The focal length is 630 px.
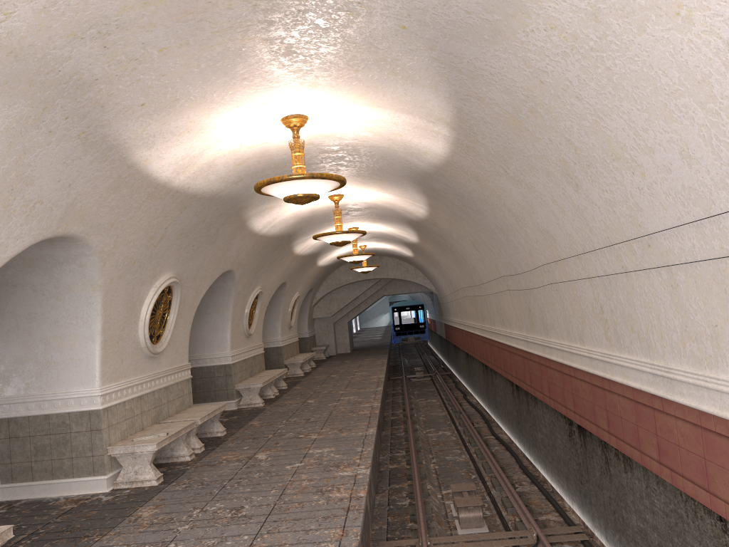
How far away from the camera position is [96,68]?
455 cm

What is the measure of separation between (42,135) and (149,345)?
456cm

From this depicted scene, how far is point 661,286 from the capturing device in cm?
449

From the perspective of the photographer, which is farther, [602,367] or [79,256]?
[79,256]

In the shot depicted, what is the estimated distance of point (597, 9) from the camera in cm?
310

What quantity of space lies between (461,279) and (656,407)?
1082cm

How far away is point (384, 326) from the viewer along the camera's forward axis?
62655 mm

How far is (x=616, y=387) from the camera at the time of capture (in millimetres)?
5888

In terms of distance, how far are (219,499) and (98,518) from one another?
1.20 meters

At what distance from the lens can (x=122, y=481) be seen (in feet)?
24.8

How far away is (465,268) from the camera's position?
1398 centimetres

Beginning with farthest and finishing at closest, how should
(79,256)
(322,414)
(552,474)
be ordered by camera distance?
(322,414) → (552,474) → (79,256)

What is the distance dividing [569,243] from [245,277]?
28.5 ft

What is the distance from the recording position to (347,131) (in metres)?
7.49

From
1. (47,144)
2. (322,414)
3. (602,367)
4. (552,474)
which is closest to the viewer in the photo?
(47,144)

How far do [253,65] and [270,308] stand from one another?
1446 cm

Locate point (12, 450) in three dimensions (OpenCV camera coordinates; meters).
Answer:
(-4.21, 2.12, 7.56)

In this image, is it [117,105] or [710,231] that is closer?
[710,231]

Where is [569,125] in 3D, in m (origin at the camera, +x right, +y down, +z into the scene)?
(1.43, -1.03, 4.39)

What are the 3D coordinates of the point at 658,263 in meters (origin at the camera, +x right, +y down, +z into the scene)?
(2.05, -0.07, 4.40)

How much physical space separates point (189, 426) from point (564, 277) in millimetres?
5406

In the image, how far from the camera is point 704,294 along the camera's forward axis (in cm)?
390

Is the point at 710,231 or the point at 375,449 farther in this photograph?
the point at 375,449
